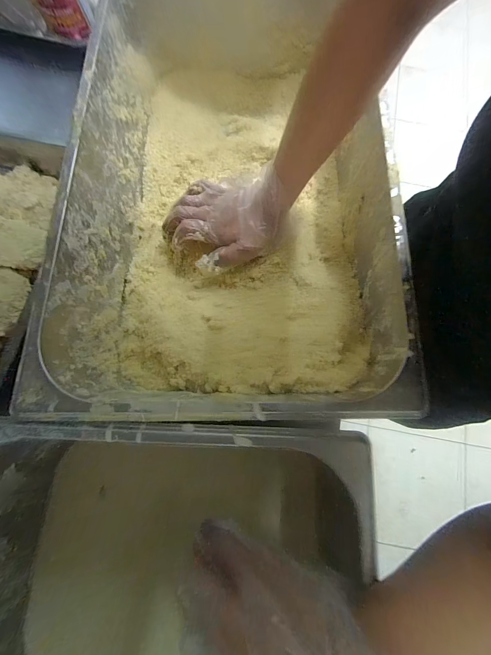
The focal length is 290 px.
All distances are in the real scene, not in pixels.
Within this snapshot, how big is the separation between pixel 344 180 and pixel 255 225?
0.150 meters

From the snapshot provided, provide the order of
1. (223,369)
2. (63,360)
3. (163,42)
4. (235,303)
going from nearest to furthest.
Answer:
1. (63,360)
2. (223,369)
3. (235,303)
4. (163,42)

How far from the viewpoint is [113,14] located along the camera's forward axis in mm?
338

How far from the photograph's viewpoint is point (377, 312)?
278mm

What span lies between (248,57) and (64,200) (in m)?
0.370

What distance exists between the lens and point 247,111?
453 millimetres

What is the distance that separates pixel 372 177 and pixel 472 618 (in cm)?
36.9

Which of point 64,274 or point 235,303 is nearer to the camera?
point 64,274

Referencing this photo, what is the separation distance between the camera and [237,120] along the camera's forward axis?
0.439 metres

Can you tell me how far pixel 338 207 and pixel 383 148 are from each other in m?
0.115

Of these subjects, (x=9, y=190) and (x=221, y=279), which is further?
(x=9, y=190)

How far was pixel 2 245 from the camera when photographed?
1.277 ft

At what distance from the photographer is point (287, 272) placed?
35.9cm

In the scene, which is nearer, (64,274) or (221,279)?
(64,274)

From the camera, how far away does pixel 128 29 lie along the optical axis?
36.2 cm

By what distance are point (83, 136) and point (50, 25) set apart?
1.184 ft

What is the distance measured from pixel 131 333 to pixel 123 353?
0.081 ft

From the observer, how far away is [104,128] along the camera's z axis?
32.3cm

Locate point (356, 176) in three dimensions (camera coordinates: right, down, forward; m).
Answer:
(0.139, -0.187, 0.335)

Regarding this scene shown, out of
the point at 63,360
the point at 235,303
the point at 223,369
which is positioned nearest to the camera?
the point at 63,360

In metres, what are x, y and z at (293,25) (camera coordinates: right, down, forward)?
(0.069, -0.425, 0.382)

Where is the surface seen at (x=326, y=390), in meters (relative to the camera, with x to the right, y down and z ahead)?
(0.081, 0.061, 0.278)

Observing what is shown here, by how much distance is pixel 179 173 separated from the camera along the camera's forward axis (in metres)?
0.426
